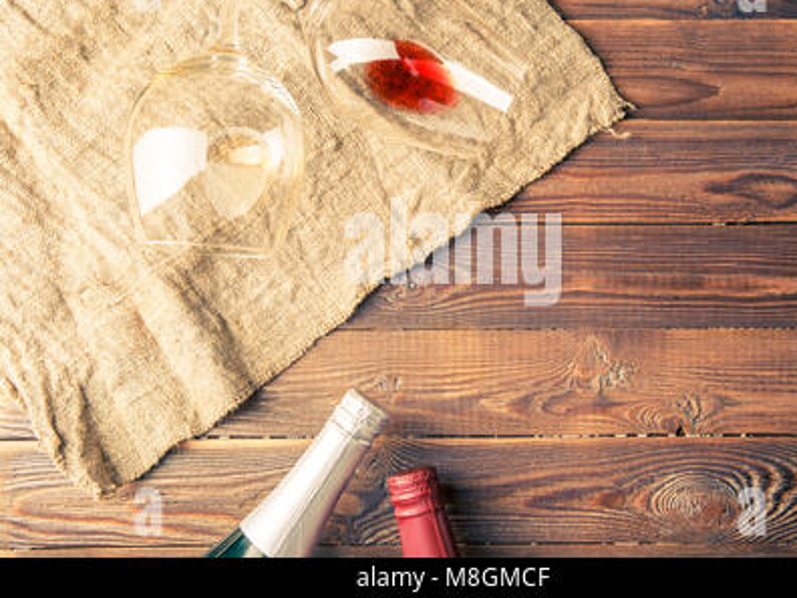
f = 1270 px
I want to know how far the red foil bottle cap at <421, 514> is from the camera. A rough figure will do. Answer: ~0.82m
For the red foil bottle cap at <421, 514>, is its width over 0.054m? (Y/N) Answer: N
